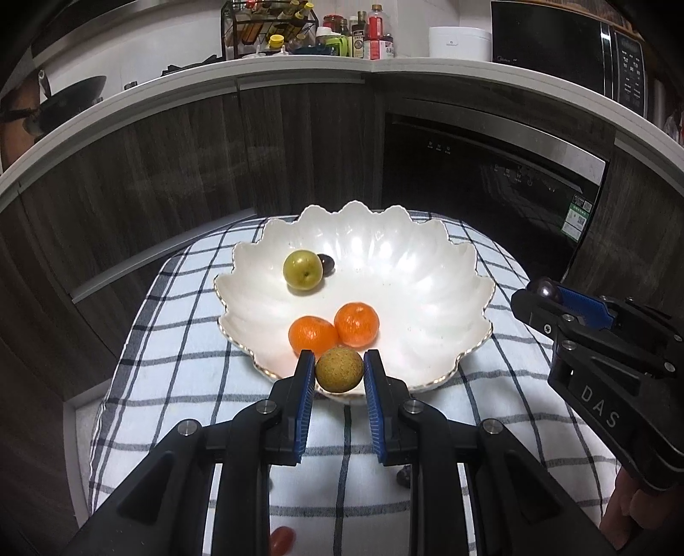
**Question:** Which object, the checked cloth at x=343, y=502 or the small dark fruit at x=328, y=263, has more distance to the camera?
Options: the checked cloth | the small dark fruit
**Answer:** the small dark fruit

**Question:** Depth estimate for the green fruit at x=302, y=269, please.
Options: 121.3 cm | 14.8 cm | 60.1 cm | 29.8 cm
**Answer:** 29.8 cm

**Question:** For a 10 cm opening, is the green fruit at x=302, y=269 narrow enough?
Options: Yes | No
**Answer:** Yes

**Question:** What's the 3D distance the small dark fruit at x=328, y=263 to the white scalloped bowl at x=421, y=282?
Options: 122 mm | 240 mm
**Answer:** 122 mm

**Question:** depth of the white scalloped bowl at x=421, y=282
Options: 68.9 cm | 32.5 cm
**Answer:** 32.5 cm

